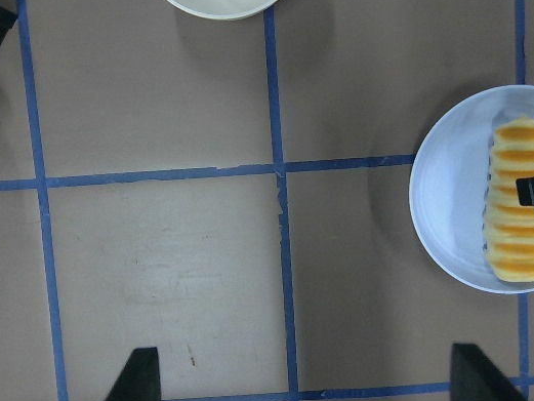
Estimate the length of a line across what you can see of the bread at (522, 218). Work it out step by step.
Physical size ~ 15.5 cm
Endpoints: (521, 281), (524, 117)
Apparent size = sqrt((524 - 521)**2 + (281 - 117)**2) = 164 px
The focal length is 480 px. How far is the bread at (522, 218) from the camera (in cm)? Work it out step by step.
Distance from the camera = focal length * physical size / apparent size = 480 * 15.5 / 164 = 45.4 cm
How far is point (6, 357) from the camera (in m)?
0.50
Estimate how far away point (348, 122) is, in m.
0.47
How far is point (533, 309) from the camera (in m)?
0.49
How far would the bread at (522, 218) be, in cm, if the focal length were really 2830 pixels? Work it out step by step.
Distance from the camera = focal length * physical size / apparent size = 2830 * 15.5 / 164 = 267.5 cm
